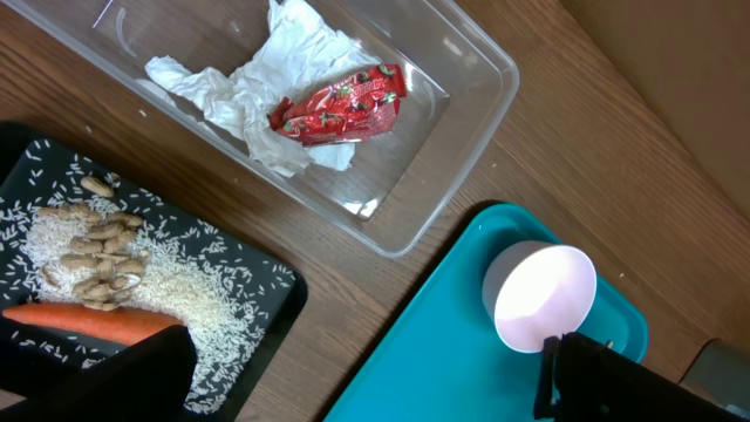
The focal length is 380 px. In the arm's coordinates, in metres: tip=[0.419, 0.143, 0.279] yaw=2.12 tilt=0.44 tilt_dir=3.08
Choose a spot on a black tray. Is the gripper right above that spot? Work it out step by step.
Black tray: at (32, 369)
Where the gripper would land: (298, 218)
Offset right in the picture ≈ -0.224 m
Offset up in the picture ≈ -0.127 m
Picture right, in the arm's axes = (cos(yaw), sin(yaw)) = (cos(2.12), sin(2.12)) = (-0.522, 0.853)
Picture up, in the arm's axes = (-sin(yaw), cos(yaw)) = (-0.853, -0.522)
Move = offset right × picture right + offset up × picture up = -0.224 × (-0.522, 0.853) + (-0.127) × (-0.853, -0.522) = (0.225, -0.125) m
Goal = tip + move = (0.419, 0.143) + (0.225, -0.125) = (0.644, 0.018) m
Distance to move = √(0.225² + (-0.125)²) = 0.257 m
Lined up (within 0.02 m)? 0.257 ≥ 0.02, so no
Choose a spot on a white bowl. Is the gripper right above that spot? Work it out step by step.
White bowl: at (540, 277)
Where the gripper would land: (298, 218)
Offset right in the picture ≈ 0.257 m
Offset up in the picture ≈ -0.066 m
Picture right, in the arm's axes = (cos(yaw), sin(yaw)) = (cos(2.12), sin(2.12)) = (-0.522, 0.853)
Picture up, in the arm's axes = (-sin(yaw), cos(yaw)) = (-0.853, -0.522)
Move = offset right × picture right + offset up × picture up = 0.257 × (-0.522, 0.853) + (-0.066) × (-0.853, -0.522) = (-0.078, 0.254) m
Goal = tip + move = (0.419, 0.143) + (-0.078, 0.254) = (0.341, 0.397) m
Distance to move = √((-0.078)² + 0.254²) = 0.266 m
Lined up (within 0.02 m)? 0.266 ≥ 0.02, so no
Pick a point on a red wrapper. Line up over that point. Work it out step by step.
Red wrapper: at (347, 113)
Where the gripper would land: (298, 218)
Offset right in the picture ≈ 0.036 m
Offset up in the picture ≈ 0.092 m
Picture right, in the arm's axes = (cos(yaw), sin(yaw)) = (cos(2.12), sin(2.12)) = (-0.522, 0.853)
Picture up, in the arm's axes = (-sin(yaw), cos(yaw)) = (-0.853, -0.522)
Move = offset right × picture right + offset up × picture up = 0.036 × (-0.522, 0.853) + 0.092 × (-0.853, -0.522) = (-0.097, -0.017) m
Goal = tip + move = (0.419, 0.143) + (-0.097, -0.017) = (0.322, 0.126) m
Distance to move = √((-0.097)² + (-0.017)²) = 0.098 m
Lined up already (within 0.02 m)? 0.098 ≥ 0.02, so no
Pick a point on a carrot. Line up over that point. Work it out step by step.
Carrot: at (123, 326)
Where the gripper would land: (298, 218)
Offset right in the picture ≈ -0.148 m
Offset up in the picture ≈ -0.089 m
Picture right, in the arm's axes = (cos(yaw), sin(yaw)) = (cos(2.12), sin(2.12)) = (-0.522, 0.853)
Picture up, in the arm's axes = (-sin(yaw), cos(yaw)) = (-0.853, -0.522)
Move = offset right × picture right + offset up × picture up = -0.148 × (-0.522, 0.853) + (-0.089) × (-0.853, -0.522) = (0.153, -0.080) m
Goal = tip + move = (0.419, 0.143) + (0.153, -0.080) = (0.572, 0.063) m
Distance to move = √(0.153² + (-0.080)²) = 0.173 m
Lined up already (within 0.02 m)? 0.173 ≥ 0.02, so no
